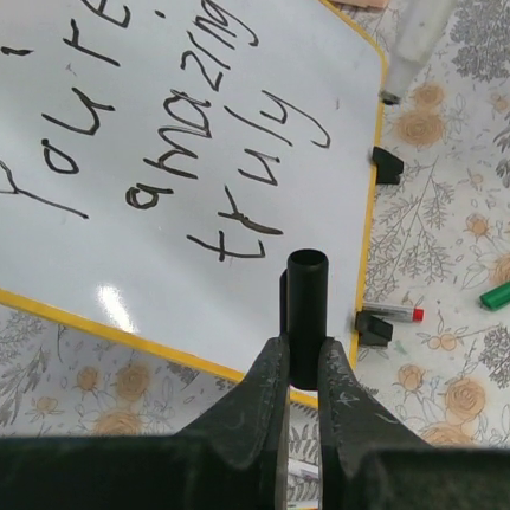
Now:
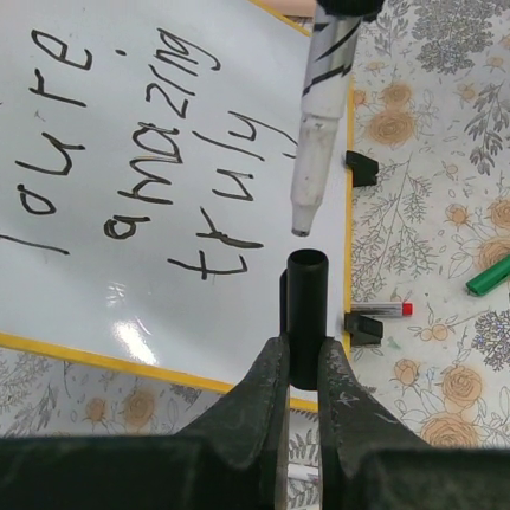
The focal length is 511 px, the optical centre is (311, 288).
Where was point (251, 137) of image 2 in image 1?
[281, 120]
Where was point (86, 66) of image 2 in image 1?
[124, 24]
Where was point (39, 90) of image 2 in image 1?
[73, 42]
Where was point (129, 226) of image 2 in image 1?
[151, 197]
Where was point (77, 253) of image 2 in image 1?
[96, 219]
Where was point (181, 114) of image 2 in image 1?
[215, 86]
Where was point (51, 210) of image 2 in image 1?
[74, 169]
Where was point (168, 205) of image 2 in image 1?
[193, 179]
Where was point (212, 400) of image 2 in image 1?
[209, 383]
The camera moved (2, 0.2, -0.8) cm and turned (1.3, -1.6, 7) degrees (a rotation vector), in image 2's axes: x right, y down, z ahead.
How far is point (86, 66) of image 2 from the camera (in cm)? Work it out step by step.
In image 1: (124, 24)
Lens distortion: small
Corrected for the turn = (124, 24) rotated by (-1.3, 1.6, -7) degrees = (113, 64)
Shift in x = 113 − 86 = 27 px
Pixels from centre = 113 − 311 = -198 px
Depth = (focal length × move right − pixels from centre × move ahead) / shift = (511 × 2 − (-198) × (-0.8)) / 27 = (1022 − 158.4) / 27 = 863.6 / 27 = 32.0 cm
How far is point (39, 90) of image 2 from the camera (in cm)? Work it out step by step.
In image 1: (73, 42)
Lens distortion: small
Corrected for the turn = (73, 42) rotated by (-1.3, 1.6, -7) degrees = (66, 88)
Shift in x = 66 − 39 = 27 px
Pixels from centre = 66 − 311 = -245 px
Depth = (focal length × move right − pixels from centre × move ahead) / shift = (511 × 2 − (-245) × (-0.8)) / 27 = (1022 − 196) / 27 = 826 / 27 = 30.6 cm
